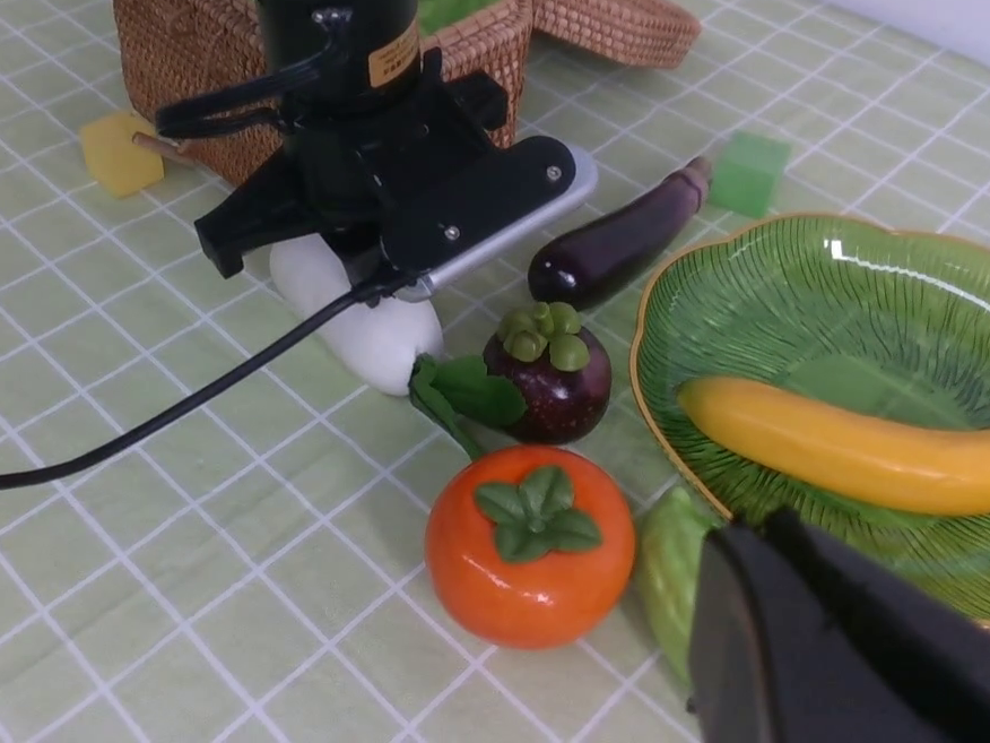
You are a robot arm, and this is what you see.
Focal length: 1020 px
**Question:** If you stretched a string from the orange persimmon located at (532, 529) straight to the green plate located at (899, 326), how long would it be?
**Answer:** about 28 centimeters

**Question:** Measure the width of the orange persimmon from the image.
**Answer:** about 8 centimeters

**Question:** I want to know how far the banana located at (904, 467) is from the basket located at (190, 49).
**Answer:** about 42 centimeters

